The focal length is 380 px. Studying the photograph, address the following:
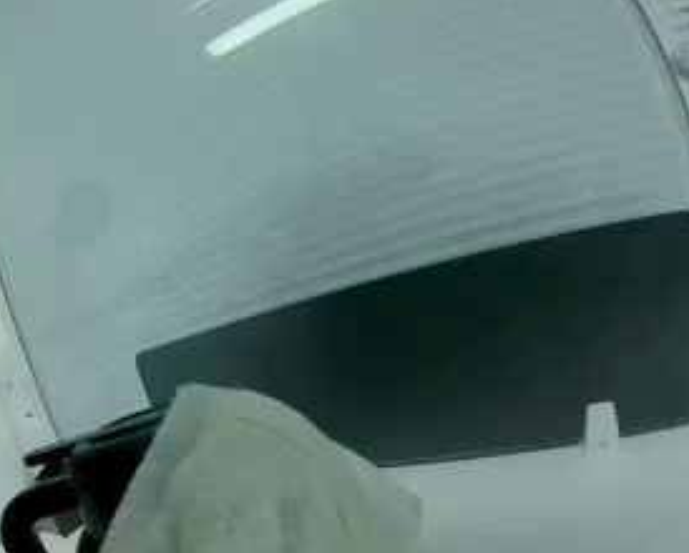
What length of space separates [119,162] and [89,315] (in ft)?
1.013

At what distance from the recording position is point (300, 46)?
0.541 metres

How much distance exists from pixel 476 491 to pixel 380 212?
0.362 meters

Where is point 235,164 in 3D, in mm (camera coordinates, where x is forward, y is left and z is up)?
(571, 155, 174)

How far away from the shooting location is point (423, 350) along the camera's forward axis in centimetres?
47.5

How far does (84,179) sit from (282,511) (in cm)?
76.8

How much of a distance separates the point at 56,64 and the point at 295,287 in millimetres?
699

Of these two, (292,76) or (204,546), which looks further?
(292,76)

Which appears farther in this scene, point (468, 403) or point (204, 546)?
point (468, 403)

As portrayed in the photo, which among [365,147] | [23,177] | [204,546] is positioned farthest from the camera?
[23,177]

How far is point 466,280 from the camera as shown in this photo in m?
0.463

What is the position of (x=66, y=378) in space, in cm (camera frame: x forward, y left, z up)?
(66.8, 61.0, -19.8)

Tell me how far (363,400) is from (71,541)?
514 millimetres

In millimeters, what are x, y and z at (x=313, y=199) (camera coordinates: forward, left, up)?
(548, 41, 107)

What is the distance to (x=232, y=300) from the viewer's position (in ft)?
1.905

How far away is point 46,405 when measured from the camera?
2.254ft

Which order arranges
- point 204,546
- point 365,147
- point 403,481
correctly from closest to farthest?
point 204,546
point 403,481
point 365,147

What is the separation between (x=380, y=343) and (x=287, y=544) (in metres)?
0.400

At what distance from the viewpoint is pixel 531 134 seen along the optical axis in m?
0.484

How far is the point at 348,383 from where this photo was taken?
0.495 m

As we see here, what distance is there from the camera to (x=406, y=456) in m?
0.485

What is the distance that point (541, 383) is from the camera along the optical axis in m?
0.450
